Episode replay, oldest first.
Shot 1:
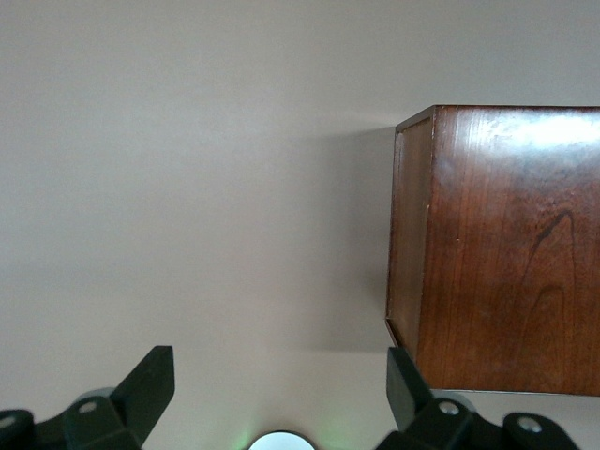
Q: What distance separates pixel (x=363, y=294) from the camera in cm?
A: 65.6
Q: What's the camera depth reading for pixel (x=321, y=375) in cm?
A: 68.6
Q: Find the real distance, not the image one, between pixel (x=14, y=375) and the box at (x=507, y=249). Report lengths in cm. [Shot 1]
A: 90.1
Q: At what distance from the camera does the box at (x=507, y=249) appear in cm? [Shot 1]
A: 42.0
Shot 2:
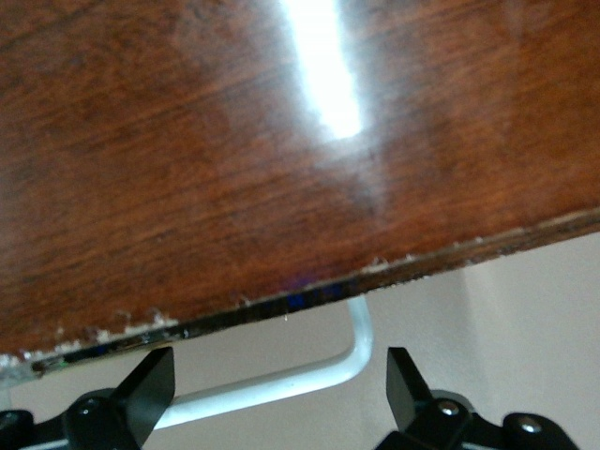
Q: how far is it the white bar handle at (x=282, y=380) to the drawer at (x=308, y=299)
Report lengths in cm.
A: 6.6
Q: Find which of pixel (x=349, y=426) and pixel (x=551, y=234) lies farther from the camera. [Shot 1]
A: pixel (x=349, y=426)
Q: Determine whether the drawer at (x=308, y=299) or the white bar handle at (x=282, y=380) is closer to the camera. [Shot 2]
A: drawer
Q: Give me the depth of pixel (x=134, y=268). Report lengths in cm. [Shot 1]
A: 66.8
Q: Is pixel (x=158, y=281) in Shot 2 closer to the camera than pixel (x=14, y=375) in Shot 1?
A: Yes
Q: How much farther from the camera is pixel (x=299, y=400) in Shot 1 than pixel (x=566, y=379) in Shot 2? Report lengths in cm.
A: 42.6
